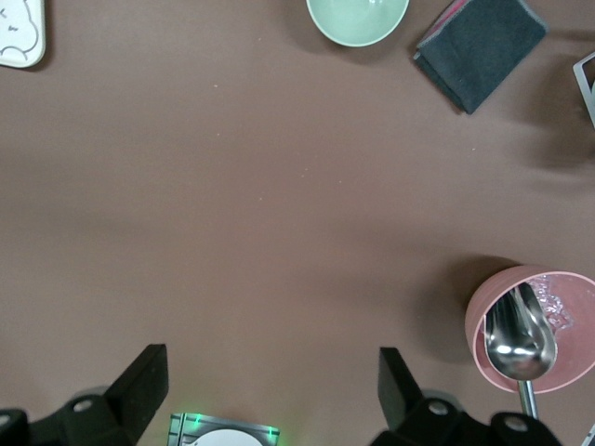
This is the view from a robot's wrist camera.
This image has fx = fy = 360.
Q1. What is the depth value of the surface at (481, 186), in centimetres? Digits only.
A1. 52.2

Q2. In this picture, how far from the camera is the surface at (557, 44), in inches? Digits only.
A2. 18.5

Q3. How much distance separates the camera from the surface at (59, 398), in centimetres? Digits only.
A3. 61.0

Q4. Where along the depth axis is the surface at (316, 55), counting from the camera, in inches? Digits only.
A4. 18.4

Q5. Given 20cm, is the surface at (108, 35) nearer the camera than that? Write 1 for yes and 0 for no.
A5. 0

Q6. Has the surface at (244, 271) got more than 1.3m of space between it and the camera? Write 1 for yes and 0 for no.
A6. 0

